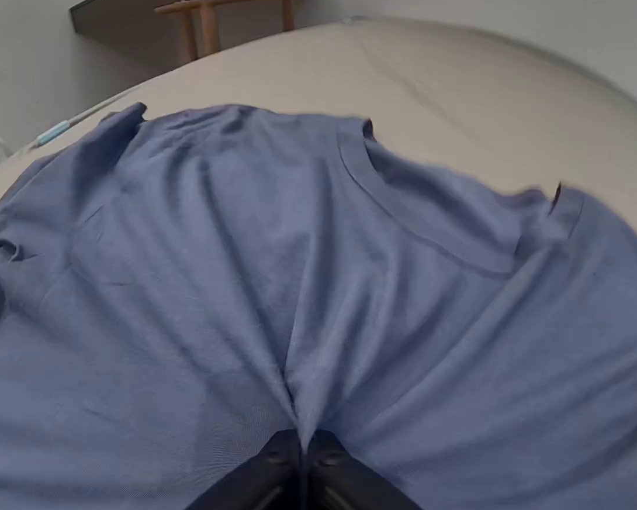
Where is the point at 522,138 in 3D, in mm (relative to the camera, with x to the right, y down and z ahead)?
(194, -116, 269)

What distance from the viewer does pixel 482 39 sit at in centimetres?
71.4

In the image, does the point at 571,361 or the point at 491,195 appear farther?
the point at 491,195

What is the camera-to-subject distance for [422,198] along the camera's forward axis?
0.654ft

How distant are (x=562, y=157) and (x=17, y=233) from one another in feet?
1.556

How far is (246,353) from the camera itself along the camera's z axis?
133 millimetres

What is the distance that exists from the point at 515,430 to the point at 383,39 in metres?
0.613

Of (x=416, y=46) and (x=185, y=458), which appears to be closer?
(x=185, y=458)

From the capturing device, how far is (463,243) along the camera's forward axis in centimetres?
17.6

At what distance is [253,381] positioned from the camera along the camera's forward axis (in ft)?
0.414

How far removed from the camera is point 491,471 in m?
0.101

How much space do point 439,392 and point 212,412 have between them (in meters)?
0.093

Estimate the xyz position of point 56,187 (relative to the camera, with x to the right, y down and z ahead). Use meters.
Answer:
(-0.200, -0.058, 0.202)

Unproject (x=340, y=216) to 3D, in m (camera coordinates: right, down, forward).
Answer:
(0.012, -0.022, 0.186)

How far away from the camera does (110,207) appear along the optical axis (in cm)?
20.2

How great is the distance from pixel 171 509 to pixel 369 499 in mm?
85

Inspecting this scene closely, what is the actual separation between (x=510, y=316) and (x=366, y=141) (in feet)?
0.490

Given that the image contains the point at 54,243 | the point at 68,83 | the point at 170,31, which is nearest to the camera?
the point at 54,243

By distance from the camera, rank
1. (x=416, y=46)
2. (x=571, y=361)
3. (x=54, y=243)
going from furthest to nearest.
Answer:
(x=416, y=46) → (x=54, y=243) → (x=571, y=361)

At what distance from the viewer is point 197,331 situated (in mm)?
141

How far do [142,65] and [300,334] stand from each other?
6.395 ft

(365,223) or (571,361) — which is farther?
(365,223)

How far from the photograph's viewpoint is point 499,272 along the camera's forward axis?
161mm
